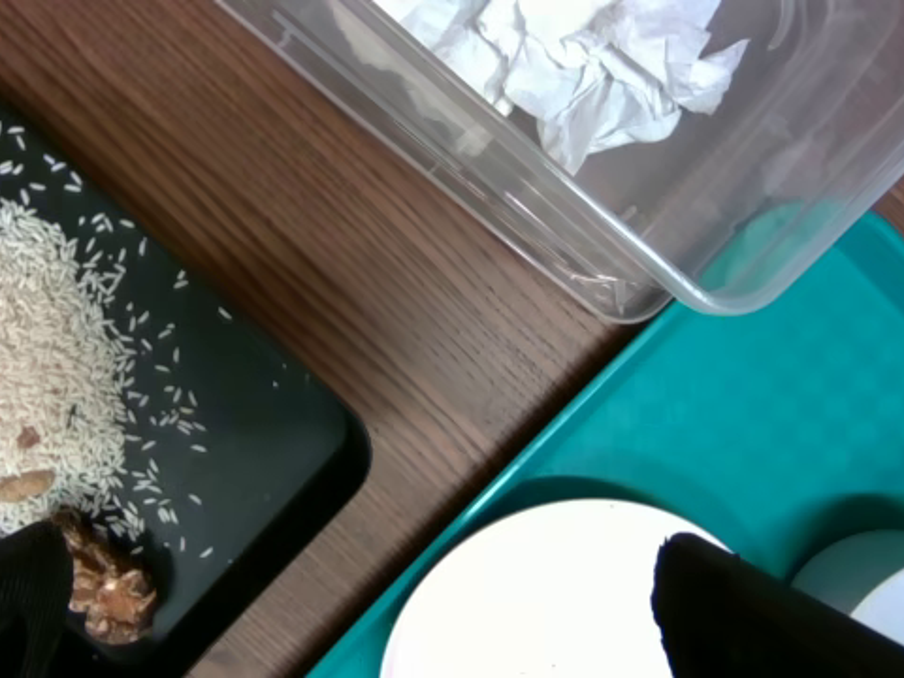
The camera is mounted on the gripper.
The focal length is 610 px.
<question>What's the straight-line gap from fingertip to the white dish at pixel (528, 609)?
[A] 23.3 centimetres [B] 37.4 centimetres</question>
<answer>A</answer>
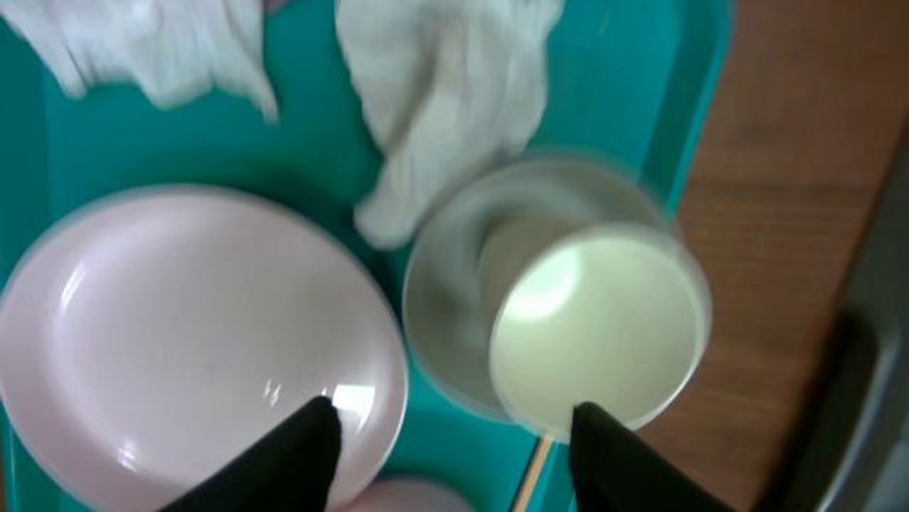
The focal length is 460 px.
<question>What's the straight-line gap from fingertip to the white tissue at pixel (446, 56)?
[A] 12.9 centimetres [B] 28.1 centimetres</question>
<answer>A</answer>
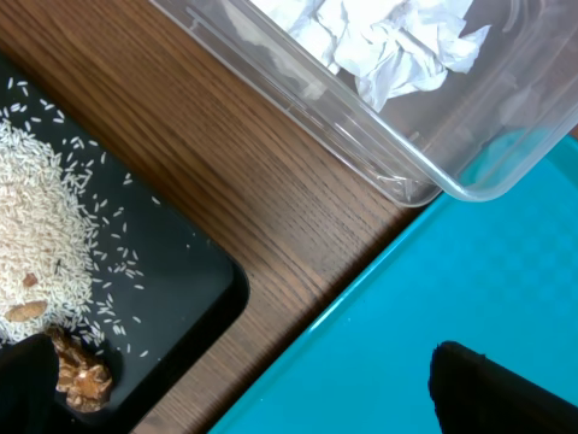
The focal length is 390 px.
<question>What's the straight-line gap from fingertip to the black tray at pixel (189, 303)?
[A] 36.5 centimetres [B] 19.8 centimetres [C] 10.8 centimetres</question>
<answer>B</answer>
